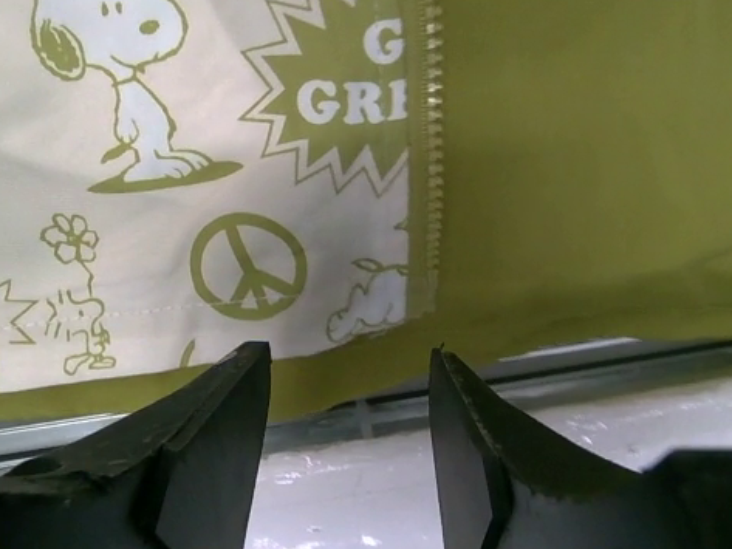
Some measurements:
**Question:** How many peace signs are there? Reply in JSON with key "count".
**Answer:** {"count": 1}

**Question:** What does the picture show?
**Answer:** A two-finger gripper is in front of an olive-green cloth item with a zipper and a white panel printed with cartoon characters, above a shiny white surface.

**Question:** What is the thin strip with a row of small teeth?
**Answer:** A zipper

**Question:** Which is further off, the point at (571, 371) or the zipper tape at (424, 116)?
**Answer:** Of the pair the point at (571, 371) and the zipper tape at (424, 116), the one farther out is the point at (571, 371).

